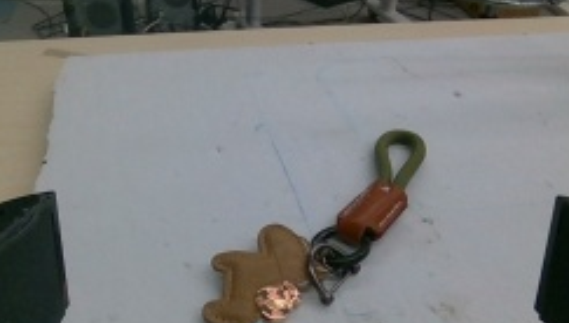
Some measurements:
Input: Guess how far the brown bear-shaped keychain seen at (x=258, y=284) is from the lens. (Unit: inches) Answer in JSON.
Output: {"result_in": 8.3}
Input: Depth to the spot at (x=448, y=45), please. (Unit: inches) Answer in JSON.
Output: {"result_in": 17.2}
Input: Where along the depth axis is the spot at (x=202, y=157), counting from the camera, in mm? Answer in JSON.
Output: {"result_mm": 287}
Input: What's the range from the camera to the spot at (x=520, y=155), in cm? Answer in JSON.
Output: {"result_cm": 31.3}
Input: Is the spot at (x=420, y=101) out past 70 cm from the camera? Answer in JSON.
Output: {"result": false}
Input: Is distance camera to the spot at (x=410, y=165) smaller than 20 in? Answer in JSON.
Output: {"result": true}
